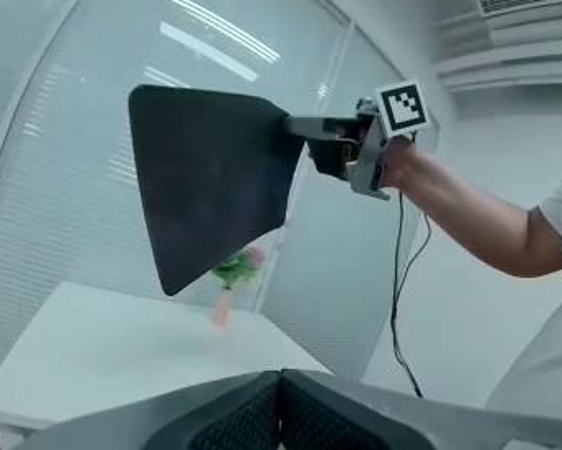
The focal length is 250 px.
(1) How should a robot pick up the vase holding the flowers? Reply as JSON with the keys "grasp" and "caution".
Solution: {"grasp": "close the jaws gently around the body of the vase, below the leaves", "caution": "keep it upright and avoid crushing the flowers"}
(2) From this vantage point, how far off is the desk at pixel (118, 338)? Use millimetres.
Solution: 528
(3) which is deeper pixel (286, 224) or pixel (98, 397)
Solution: pixel (286, 224)
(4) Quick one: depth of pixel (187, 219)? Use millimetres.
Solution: 278
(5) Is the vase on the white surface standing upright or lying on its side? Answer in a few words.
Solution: Standing upright.
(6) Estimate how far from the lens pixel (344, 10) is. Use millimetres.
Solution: 1212
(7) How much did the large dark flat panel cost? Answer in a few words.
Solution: Can't tell from the photo.
